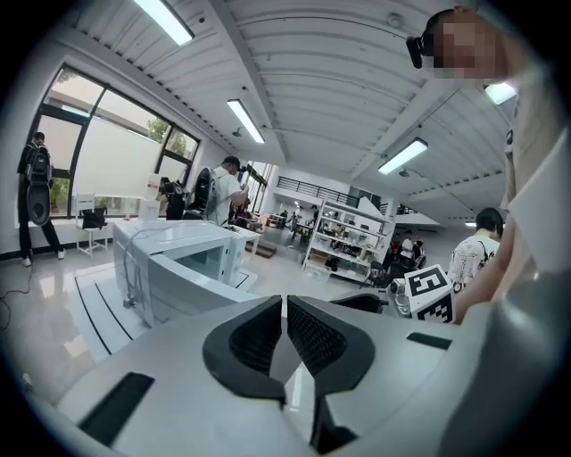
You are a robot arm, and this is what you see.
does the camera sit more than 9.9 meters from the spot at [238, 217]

no

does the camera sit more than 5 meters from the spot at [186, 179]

no

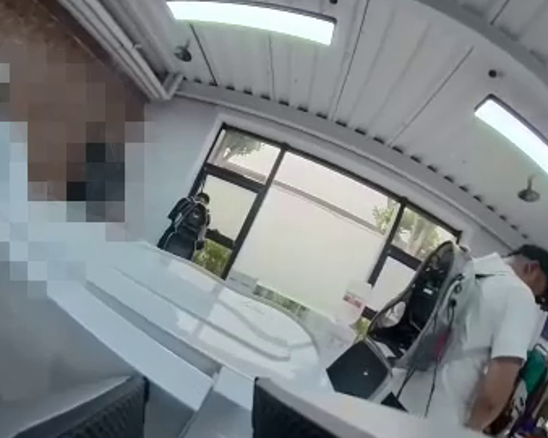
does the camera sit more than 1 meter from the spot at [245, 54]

yes

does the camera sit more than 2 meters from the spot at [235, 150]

yes

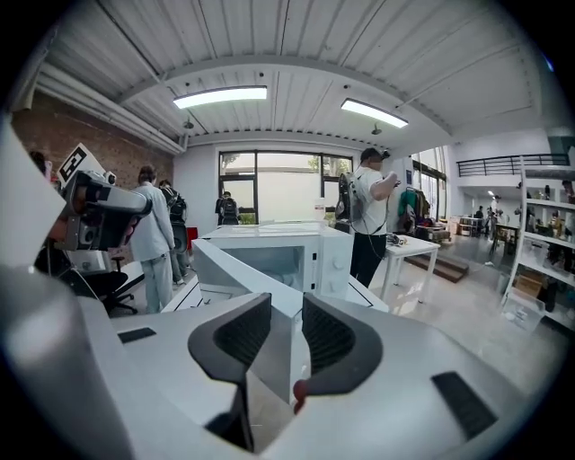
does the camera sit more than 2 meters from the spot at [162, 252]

no

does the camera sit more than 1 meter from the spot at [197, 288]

no

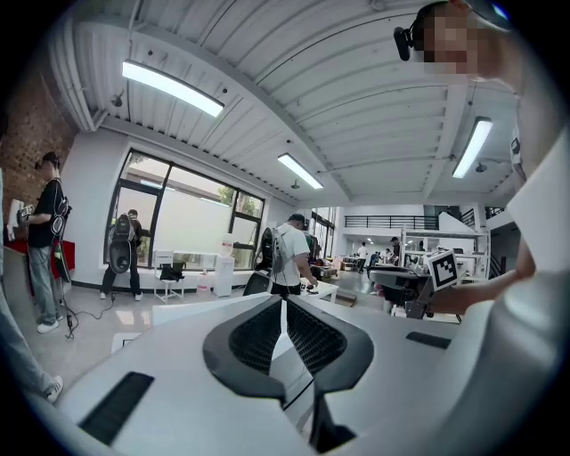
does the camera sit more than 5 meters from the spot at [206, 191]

no

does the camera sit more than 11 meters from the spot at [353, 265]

no

